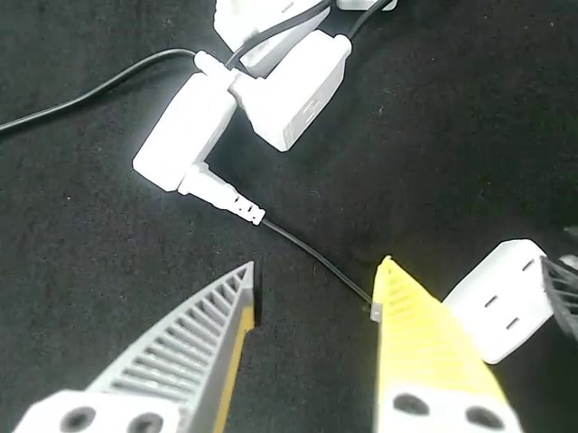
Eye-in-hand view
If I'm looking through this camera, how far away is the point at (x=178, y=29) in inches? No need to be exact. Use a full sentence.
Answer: The point at (x=178, y=29) is at a depth of 8 inches.
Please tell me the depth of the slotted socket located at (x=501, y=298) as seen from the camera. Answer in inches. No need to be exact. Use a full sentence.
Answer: The distance between the lens and the slotted socket located at (x=501, y=298) is 7 inches.
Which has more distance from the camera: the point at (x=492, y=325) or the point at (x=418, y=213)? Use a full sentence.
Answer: Comparing the point at (x=418, y=213) with the point at (x=492, y=325), the object at greater depth is the point at (x=418, y=213).
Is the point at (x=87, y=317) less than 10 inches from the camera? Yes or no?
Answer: yes
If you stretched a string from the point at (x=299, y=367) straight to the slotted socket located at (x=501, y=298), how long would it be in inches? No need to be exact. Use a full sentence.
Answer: A straight line from the point at (x=299, y=367) to the slotted socket located at (x=501, y=298) would be 3 inches long.
